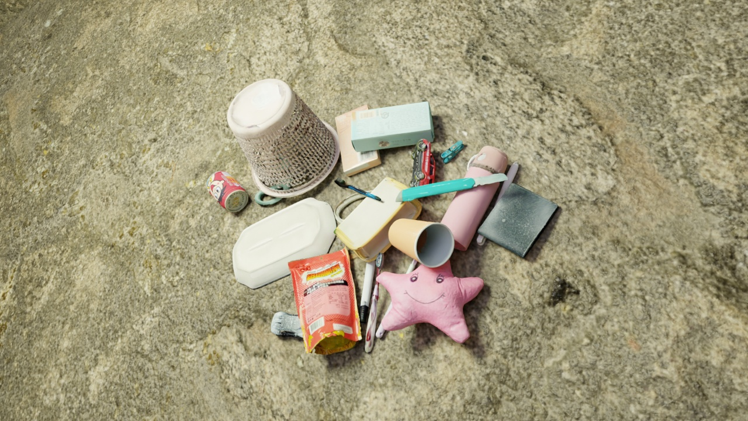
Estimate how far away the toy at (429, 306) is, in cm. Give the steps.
Opposite edges: (376, 280), (483, 280)
Physical size parallel to the image plane ~ 19.0 cm
Apparent size = 483 - 376 = 107 px
Focal length ~ 540 px
Depth = focal length * physical size / apparent size = 540 * 19.0 / 107 = 95.9 cm
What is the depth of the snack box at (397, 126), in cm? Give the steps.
Opposite edges: (351, 131), (432, 120)
Physical size parallel to the image plane ~ 17.5 cm
Apparent size = sqrt((432 - 351)**2 + (131 - 120)**2) = 82 px
Depth = focal length * physical size / apparent size = 540 * 17.5 / 82 = 115.2 cm
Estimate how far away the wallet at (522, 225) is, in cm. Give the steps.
Opposite edges: (534, 193), (499, 245)
Physical size parallel to the image plane ~ 11.4 cm
Apparent size = sqrt((534 - 499)**2 + (245 - 193)**2) = 63 px
Depth = focal length * physical size / apparent size = 540 * 11.4 / 63 = 97.7 cm
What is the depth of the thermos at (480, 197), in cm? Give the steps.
Opposite edges: (500, 150), (455, 248)
Physical size parallel to the image plane ~ 20.3 cm
Apparent size = sqrt((500 - 455)**2 + (248 - 150)**2) = 108 px
Depth = focal length * physical size / apparent size = 540 * 20.3 / 108 = 101.5 cm
